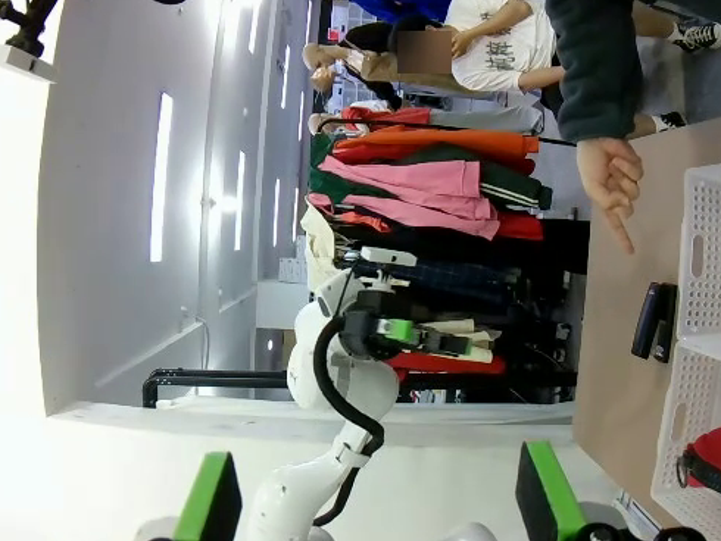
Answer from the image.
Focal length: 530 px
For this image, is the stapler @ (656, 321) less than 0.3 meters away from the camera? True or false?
False

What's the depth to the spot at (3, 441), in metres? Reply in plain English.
Measured from the camera, the spot at (3, 441) is 1.74 meters away.

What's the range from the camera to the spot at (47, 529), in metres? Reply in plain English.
Judging by eye, the spot at (47, 529) is 1.75 meters from the camera.

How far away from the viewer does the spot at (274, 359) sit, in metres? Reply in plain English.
Seen from the camera, the spot at (274, 359) lies at a depth of 5.05 meters.

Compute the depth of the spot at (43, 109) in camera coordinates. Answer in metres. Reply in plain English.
The depth at the spot at (43, 109) is 1.70 meters.

